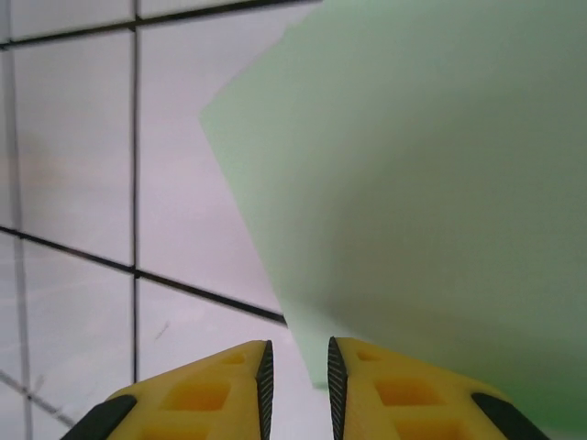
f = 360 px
the spot at pixel column 415, row 192 depth (from camera) ... 0.096 m
closer one (the spot at pixel column 341, row 397, the spot at pixel column 339, row 200) ... the spot at pixel column 341, row 397
proximity winner the spot at pixel column 133, row 309 vs the spot at pixel column 49, row 412 ... the spot at pixel column 133, row 309
the spot at pixel column 171, row 187 depth (from camera) ... 0.140 m
depth to the spot at pixel column 185, row 31 ... 0.128 m
the spot at pixel column 171, row 187 distance from the spot at pixel column 415, row 192 ... 0.091 m
